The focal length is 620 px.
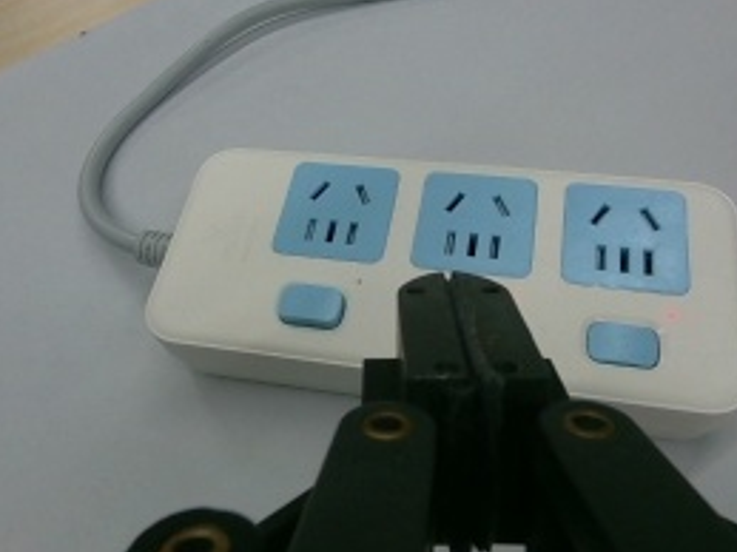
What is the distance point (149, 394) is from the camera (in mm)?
201

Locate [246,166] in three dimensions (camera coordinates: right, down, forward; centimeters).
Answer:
(-3.9, -3.6, 20.2)

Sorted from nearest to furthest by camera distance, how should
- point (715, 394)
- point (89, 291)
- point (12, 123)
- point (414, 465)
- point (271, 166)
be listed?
point (414, 465)
point (715, 394)
point (271, 166)
point (89, 291)
point (12, 123)

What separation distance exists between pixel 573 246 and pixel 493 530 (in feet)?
0.36

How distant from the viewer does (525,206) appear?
0.18m

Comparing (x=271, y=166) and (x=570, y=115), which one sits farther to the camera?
(x=570, y=115)

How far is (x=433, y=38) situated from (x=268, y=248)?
13.4 cm

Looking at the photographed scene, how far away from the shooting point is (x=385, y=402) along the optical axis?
7.7 centimetres

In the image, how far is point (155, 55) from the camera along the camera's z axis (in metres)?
0.28

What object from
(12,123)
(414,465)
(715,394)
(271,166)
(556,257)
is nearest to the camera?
(414,465)

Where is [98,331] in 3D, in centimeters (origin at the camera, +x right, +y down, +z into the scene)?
(-9.3, 1.9, 21.5)

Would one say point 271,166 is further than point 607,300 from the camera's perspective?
Yes

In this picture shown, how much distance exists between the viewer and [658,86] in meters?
0.23

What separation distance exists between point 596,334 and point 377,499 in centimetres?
11.5

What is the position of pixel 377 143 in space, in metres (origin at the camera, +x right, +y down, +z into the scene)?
(0.004, -0.051, 0.238)

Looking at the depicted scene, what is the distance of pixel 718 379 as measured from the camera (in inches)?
5.88

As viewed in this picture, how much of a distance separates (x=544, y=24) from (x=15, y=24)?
28.3cm

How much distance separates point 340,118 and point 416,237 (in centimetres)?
8.8

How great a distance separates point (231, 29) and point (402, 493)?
25.5 cm

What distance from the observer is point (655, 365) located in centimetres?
15.3

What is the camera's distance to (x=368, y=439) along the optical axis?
0.230 feet

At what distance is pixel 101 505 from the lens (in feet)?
0.61

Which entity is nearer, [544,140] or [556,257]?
[556,257]
